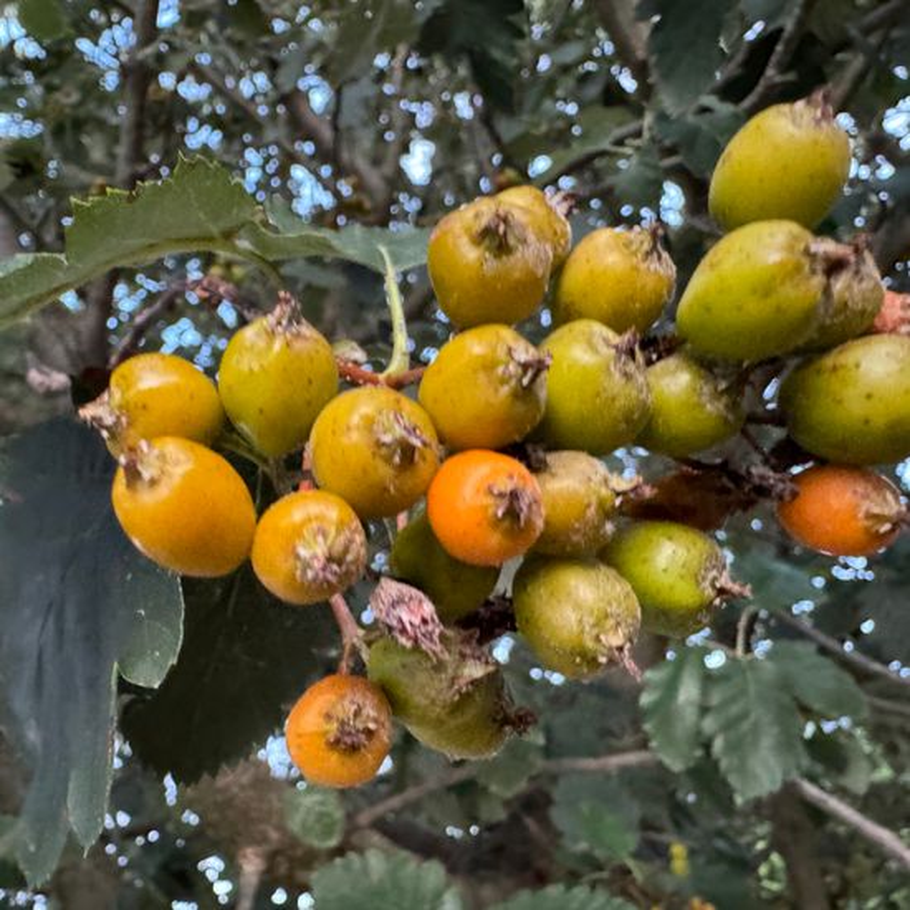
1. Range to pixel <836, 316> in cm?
16.3
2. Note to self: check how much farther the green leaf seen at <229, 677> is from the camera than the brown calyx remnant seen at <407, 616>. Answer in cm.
6.6
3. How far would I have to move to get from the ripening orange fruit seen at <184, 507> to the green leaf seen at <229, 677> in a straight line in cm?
7.6
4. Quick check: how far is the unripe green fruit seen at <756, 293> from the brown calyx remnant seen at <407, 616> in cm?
4.5
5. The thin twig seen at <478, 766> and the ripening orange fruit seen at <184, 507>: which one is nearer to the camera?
ripening orange fruit
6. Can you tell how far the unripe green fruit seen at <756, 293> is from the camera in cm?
15.7
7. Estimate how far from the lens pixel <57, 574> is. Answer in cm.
18.6
